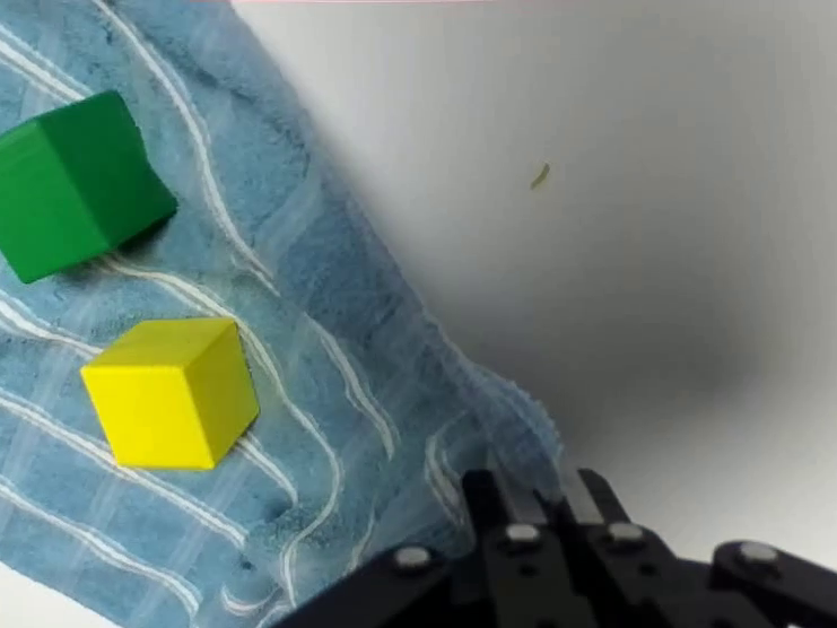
> Sliding a ruler held flat across the picture from its top edge downward, which of the yellow cube at 169,385 or the green block at 64,190 does the ruler reach first? Return JSON.
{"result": "the green block"}
> Tearing strips off a print of this image starting at its bottom, which of the green block at 64,190 or the yellow cube at 169,385 is torn away first? Return JSON.
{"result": "the yellow cube"}
